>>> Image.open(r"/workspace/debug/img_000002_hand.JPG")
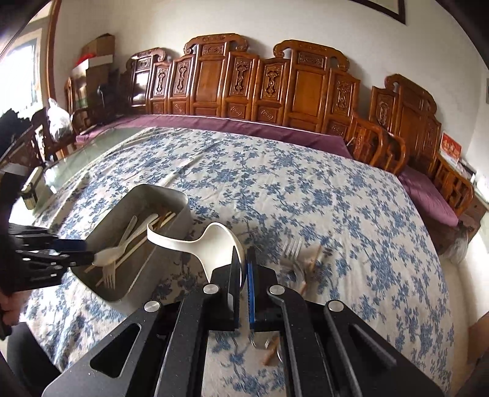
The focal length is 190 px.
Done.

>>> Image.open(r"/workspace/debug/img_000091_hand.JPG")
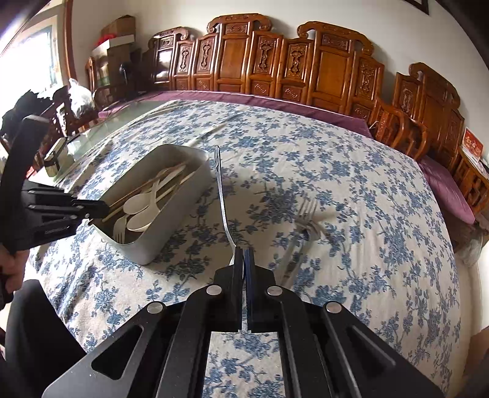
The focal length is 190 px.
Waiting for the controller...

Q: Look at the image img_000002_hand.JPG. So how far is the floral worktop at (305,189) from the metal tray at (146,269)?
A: 14.4 inches.
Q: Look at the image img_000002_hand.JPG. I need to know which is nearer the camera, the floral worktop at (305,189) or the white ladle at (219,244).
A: The white ladle.
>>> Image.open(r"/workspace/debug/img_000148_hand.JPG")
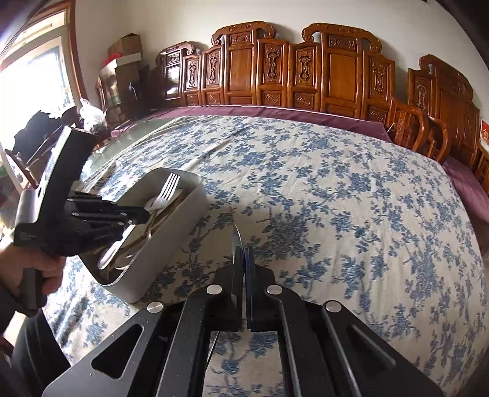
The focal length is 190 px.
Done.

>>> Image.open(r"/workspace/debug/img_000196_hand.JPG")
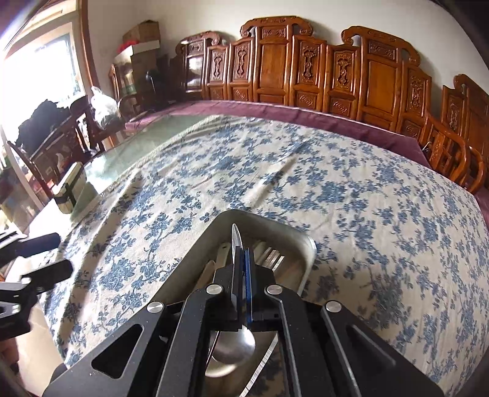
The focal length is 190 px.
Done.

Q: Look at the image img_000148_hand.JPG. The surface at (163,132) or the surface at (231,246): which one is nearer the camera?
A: The surface at (231,246).
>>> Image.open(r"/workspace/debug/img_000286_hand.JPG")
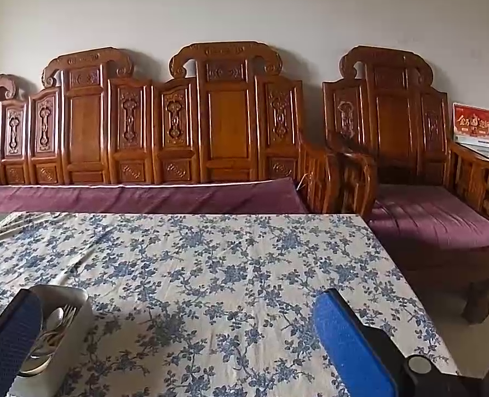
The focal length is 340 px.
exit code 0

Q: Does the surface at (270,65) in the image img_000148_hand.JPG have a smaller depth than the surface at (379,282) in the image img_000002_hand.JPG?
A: No.
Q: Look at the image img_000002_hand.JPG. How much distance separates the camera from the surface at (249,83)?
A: 43.3 inches.
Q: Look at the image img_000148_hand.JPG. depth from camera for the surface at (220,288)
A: 3.1 inches.
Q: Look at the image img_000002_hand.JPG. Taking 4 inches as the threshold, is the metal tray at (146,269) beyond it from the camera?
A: Yes.
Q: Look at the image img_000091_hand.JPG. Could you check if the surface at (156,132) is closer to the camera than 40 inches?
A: Yes.
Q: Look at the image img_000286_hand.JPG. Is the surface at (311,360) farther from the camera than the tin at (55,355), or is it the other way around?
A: The surface at (311,360).
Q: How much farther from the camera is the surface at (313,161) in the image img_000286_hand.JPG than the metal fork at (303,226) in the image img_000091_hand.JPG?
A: 37.4 inches.
